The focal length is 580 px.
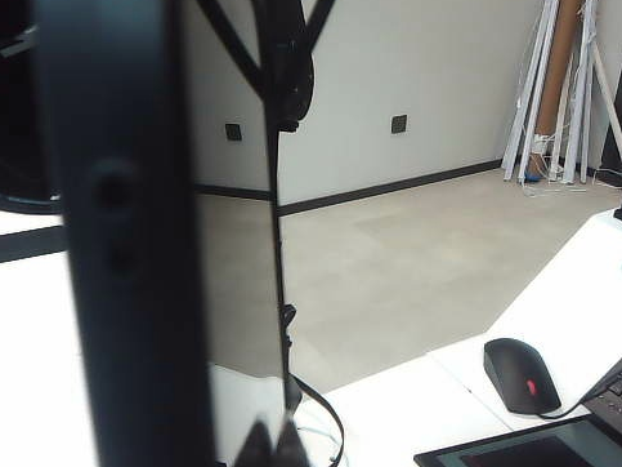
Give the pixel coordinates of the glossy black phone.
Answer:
(142,222)

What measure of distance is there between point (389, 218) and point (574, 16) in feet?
5.58

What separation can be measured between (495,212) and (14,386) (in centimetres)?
282.2

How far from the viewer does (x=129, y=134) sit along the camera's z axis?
0.07 m

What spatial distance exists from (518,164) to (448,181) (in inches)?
22.19

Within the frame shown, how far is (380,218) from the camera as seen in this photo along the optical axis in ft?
9.99

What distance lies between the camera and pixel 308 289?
7.936 ft

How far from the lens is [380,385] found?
695mm

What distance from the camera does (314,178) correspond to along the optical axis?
10.174ft

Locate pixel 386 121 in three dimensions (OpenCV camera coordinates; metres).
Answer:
(0.418, -0.614, 3.193)

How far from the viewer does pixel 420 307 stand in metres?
2.31

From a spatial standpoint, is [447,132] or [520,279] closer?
[520,279]

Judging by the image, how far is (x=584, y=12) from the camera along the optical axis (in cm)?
340.5

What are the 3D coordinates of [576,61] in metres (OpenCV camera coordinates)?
(1.605, -1.042, 3.522)

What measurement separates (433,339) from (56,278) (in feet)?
5.00

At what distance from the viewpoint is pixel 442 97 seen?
131.07 inches

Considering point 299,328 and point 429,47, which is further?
point 429,47

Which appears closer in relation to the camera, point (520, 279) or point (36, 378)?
point (36, 378)
